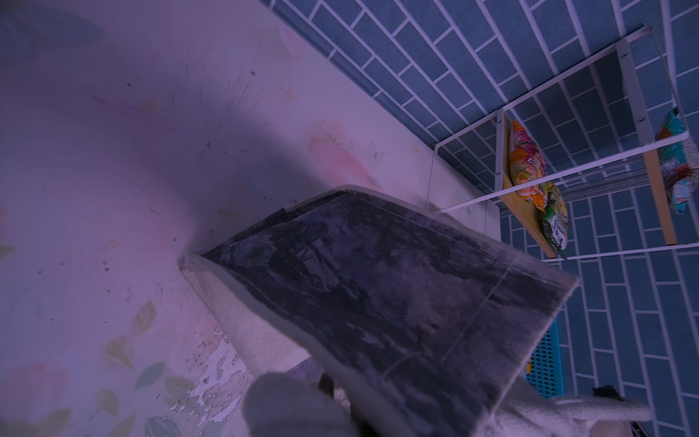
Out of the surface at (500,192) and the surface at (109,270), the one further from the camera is the surface at (500,192).
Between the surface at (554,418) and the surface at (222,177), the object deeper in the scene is the surface at (222,177).
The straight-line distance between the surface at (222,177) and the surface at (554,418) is 17.4 in.
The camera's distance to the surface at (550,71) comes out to 18.3 in.
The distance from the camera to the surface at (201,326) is 11.1 in.
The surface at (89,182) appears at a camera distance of 9.6 in.
